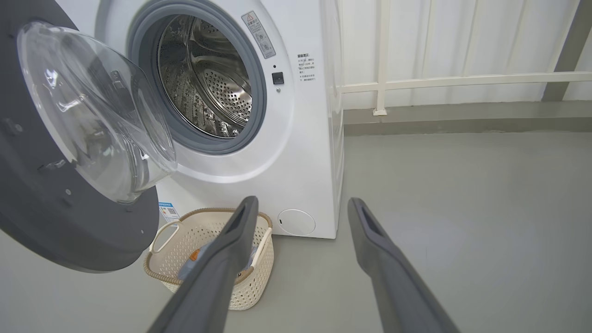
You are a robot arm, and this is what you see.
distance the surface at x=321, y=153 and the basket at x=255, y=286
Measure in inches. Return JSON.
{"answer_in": 12.5}
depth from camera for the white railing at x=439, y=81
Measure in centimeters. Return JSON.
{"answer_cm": 108.4}
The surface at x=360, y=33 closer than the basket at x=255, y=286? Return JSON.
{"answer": false}
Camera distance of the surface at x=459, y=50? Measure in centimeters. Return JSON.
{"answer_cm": 100.1}
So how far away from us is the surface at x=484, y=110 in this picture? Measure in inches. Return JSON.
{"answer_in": 43.4}
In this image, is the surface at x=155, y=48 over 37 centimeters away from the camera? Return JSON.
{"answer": true}
